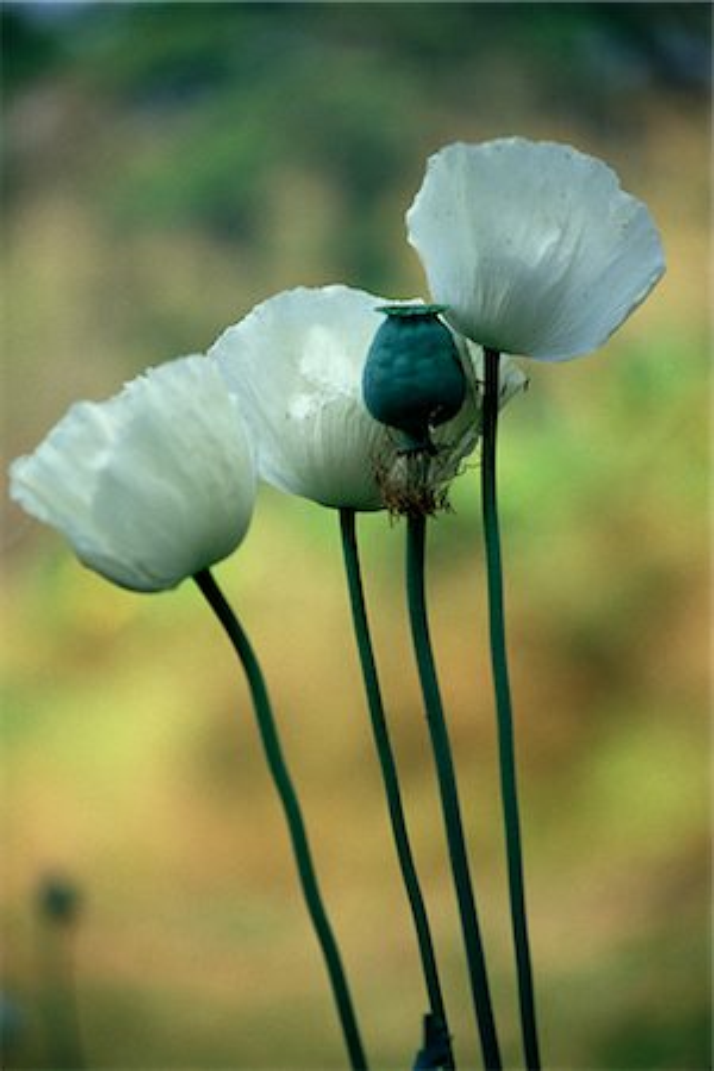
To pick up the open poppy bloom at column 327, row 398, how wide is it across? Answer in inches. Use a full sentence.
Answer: A gripper closing on the open poppy bloom at column 327, row 398 needs an opening of about 3.7 inches.
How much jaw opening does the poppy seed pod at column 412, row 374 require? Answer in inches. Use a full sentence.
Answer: The poppy seed pod at column 412, row 374 measures 1.3 inches across.
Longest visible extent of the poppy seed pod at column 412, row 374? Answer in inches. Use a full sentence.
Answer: Lengthwise, the poppy seed pod at column 412, row 374 comes in at around 1.9 inches.
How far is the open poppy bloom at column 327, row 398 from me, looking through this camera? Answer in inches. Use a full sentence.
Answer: From where the picture was taken, the open poppy bloom at column 327, row 398 is about 38.3 inches away.
